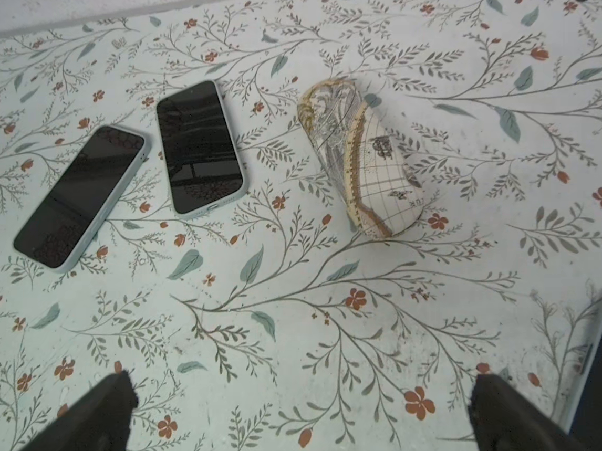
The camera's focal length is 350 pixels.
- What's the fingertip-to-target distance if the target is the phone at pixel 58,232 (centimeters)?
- around 34.6 centimeters
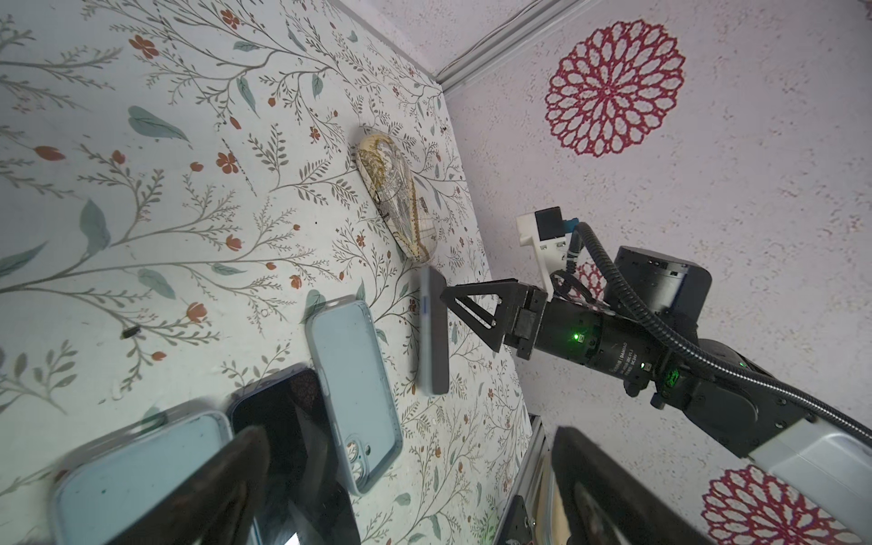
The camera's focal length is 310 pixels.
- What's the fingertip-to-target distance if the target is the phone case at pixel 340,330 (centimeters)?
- around 19.5 centimeters
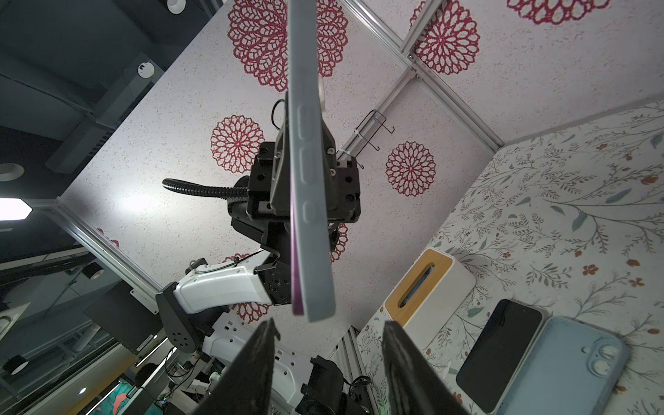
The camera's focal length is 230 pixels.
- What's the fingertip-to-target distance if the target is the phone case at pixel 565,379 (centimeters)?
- around 34.4 centimeters
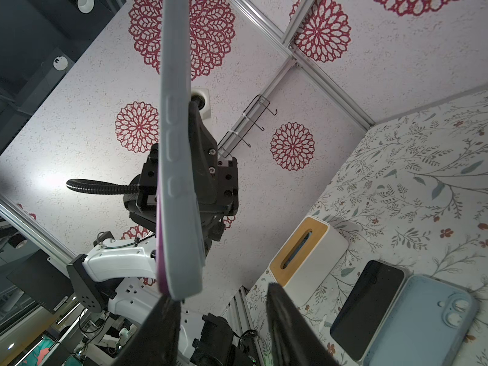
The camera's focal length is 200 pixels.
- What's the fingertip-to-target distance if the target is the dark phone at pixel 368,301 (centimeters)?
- around 36.7 centimeters
